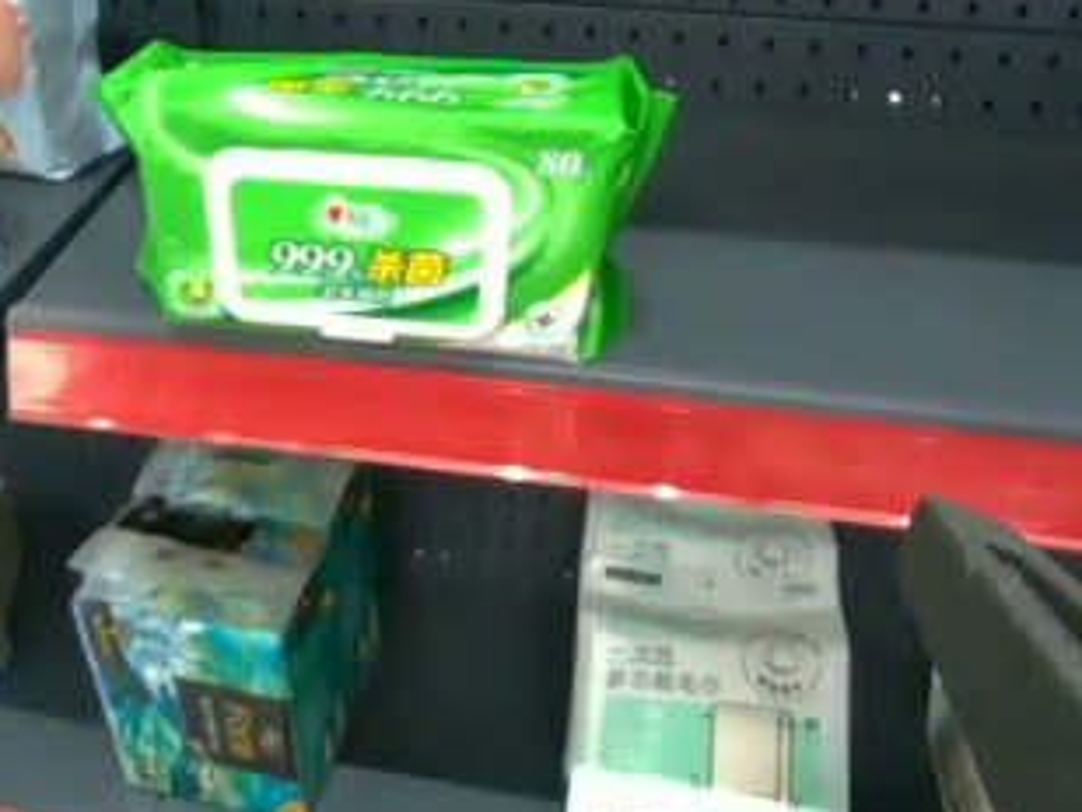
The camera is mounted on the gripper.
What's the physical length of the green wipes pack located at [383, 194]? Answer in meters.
0.18 m

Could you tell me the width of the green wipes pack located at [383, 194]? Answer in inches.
4 in

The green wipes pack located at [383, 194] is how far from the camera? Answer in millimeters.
416 mm

